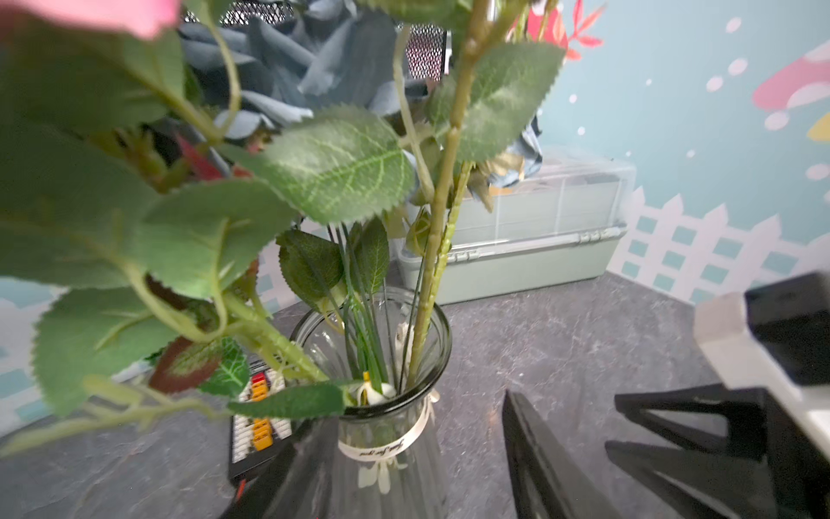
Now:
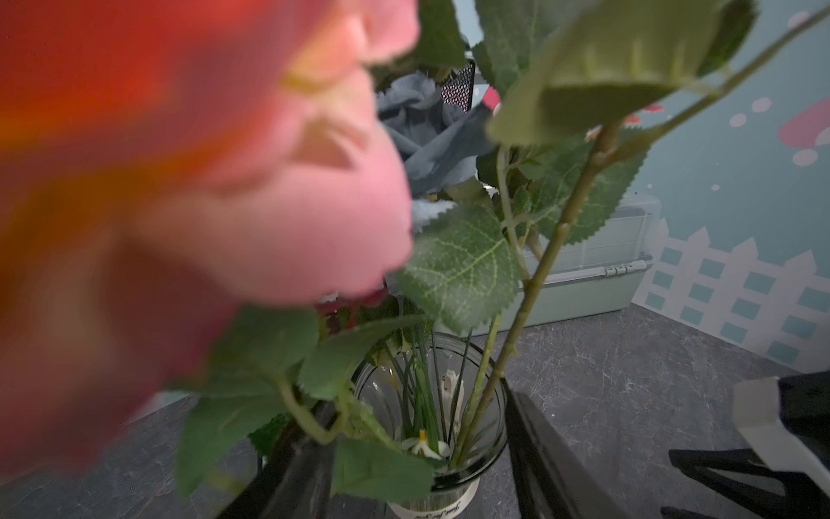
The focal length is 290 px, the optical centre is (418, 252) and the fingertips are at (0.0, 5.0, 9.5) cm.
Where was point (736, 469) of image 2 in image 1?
[681, 408]
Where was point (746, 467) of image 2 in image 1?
[691, 405]
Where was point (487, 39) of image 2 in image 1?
out of view
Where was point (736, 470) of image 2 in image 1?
[681, 410]
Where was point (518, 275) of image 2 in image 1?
[409, 183]
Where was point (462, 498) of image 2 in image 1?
[406, 435]
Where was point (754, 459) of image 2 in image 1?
[702, 394]
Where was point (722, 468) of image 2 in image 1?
[667, 409]
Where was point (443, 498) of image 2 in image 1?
[384, 432]
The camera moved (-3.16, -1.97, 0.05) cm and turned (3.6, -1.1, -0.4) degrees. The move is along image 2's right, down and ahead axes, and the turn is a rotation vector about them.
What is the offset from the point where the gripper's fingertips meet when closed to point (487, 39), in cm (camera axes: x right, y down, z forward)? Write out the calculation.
Same point in image 1: out of view, so can't triangulate
Depth by eye ~ 7.5 cm
Right of the camera ~ 1.8 cm
Down from the camera ~ -5.2 cm
From the fingertips = (right, down, depth) - fingertips = (1.8, -5.2, 7.5) - (0.0, 5.0, 9.5) = (1.8, -10.2, -2.0) cm
Between the fingers? no
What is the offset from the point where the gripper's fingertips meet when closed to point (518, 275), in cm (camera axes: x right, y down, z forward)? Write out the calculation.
Same point in image 1: (409, 183)
Lens distortion: small
Without the rotation = (409, 183) rotated by (-3.6, 1.1, 0.4) degrees = (415, 202)
Disparity in x = 415 - 518 = -103 px
Pixels from centre = 415 - 418 = -3 px
Depth = (focal length * move right - pixels from centre * move ahead) / disparity = (290 * (-3.16) - (-3) * 0.05) / (-103) = (-916.4 - (-0.15)) / (-103) = -916.25 / (-103) = 8.9 cm
Right of the camera = (x - centre x) * depth / focal length = (518 - 418) * 8.9 / 290 = 3.1 cm
Down from the camera = (y - centre y) * depth / focal length = (275 - 252) * 8.9 / 290 = 0.7 cm
From the fingertips = (right, down, depth) - fingertips = (3.1, 0.7, 8.9) - (0.0, 5.0, 9.5) = (3.1, -4.3, -0.6) cm
Between the fingers? no
